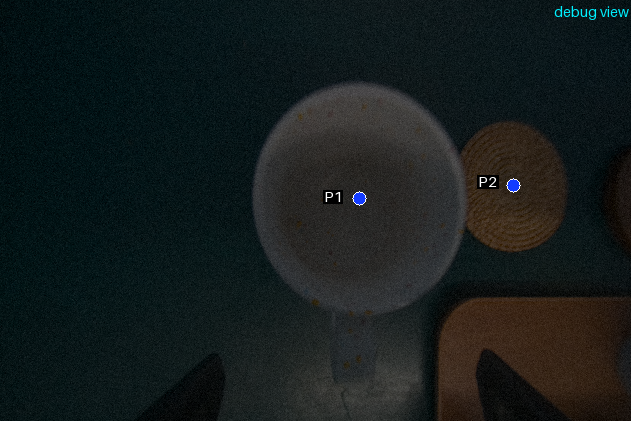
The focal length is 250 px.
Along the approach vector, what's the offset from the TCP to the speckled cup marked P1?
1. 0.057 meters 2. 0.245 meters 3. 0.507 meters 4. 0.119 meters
4
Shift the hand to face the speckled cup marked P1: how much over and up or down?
0.011 meters right, 0.011 meters up
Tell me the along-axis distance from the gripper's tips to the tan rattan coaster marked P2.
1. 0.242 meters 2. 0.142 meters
2
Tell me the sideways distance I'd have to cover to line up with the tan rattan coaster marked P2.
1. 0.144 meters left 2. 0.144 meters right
2
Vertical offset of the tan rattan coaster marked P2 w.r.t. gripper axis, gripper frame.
0.011 meters up
